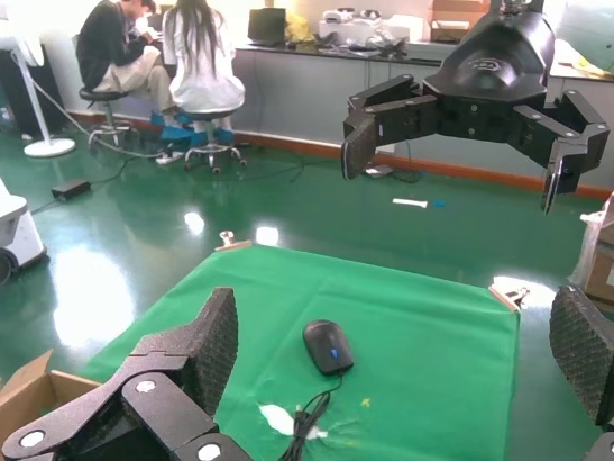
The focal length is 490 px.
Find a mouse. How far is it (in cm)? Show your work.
Location: (327, 344)
Edges: (310, 355), (347, 339)
Span in pixels = sqrt((347 - 310)**2 + (355 - 339)**2) = 40 px
True span ~ 6.2 cm
Distance from the camera = focal length * true span / span in pixels = 490 * 6.2 / 40 = 76.0 cm
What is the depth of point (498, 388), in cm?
72.9
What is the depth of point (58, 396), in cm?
67.3
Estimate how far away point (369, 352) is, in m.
0.78
